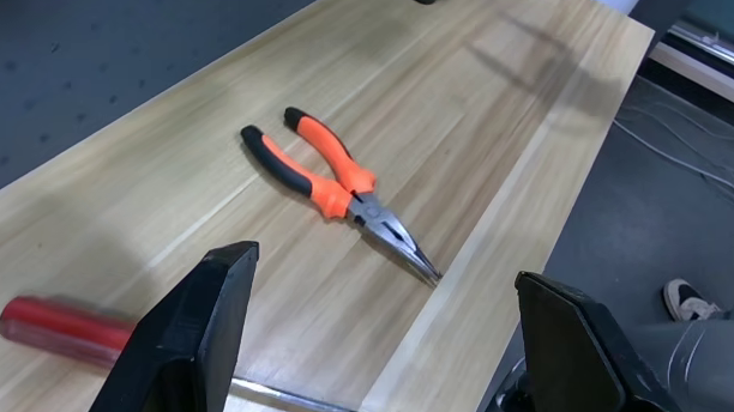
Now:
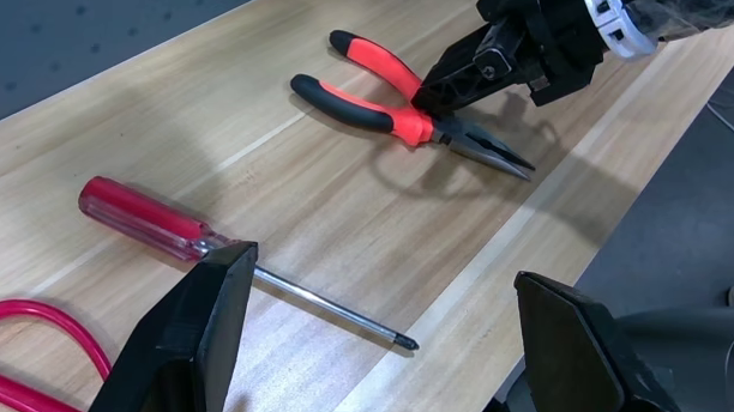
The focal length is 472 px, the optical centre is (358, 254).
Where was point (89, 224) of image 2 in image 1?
[11, 349]
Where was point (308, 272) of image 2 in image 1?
[252, 362]
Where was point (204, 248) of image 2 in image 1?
hidden
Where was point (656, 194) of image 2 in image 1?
[584, 208]
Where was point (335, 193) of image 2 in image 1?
[271, 274]
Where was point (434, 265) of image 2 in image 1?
[379, 332]
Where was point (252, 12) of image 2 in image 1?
[168, 101]
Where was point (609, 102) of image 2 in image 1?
[520, 146]
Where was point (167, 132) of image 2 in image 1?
[90, 235]
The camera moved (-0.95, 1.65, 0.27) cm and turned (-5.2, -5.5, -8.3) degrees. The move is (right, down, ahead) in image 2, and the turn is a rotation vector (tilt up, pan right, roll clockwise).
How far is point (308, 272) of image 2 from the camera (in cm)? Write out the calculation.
In image 1: (252, 362)
Lens distortion: small
Without the rotation = (252, 362) rotated by (5.2, 5.5, 8.3) degrees = (289, 304)
Parallax in y = 304 - 272 = 32 px
Pixels from centre = 304 - 254 = 50 px
Depth = (focal length · move down - pixels from centre · move ahead) / parallax = (472 · 1.65 - 50 · 0.27) / 32 = (778.8 - 13.5) / 32 = 765.3 / 32 = 23.9 cm
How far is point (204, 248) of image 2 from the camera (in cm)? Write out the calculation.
In image 1: hidden, so can't triangulate
Estimated depth ≈ 22.1 cm
